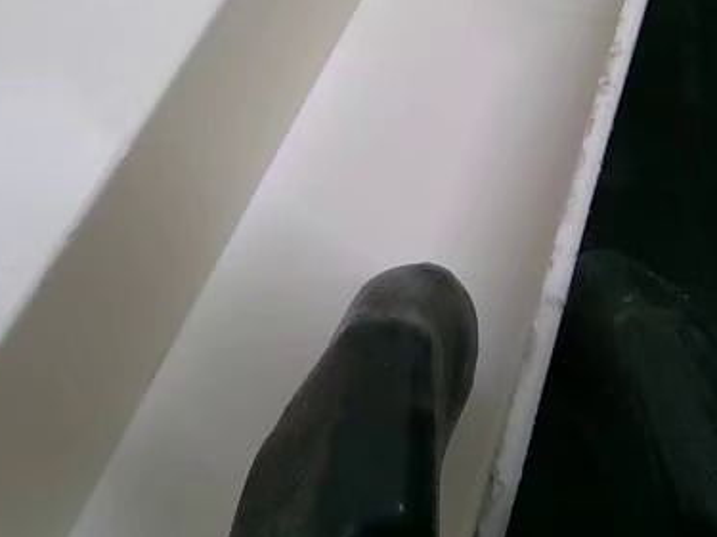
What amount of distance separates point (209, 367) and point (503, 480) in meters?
0.09

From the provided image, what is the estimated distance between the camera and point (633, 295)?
7.4cm

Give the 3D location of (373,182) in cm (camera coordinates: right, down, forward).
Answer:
(0.4, -2.1, 18.4)

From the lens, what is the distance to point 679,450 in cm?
6.1

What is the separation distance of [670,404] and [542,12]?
0.470 ft

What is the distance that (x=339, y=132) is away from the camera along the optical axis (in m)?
0.20

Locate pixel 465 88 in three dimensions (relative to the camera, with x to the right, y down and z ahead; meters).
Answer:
(0.027, -0.045, 0.193)

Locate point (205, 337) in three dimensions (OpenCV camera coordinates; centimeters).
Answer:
(-3.1, 1.4, 16.6)

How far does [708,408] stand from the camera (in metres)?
0.06

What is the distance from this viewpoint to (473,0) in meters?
0.20

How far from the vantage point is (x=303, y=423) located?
7.0 cm

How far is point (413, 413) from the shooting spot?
66 mm

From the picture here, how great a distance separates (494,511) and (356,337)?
2.2 centimetres

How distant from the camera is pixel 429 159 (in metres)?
0.18

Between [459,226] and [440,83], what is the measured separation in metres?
0.05

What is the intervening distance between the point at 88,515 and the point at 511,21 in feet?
0.47

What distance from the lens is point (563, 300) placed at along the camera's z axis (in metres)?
0.08

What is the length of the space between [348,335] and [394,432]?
16 millimetres
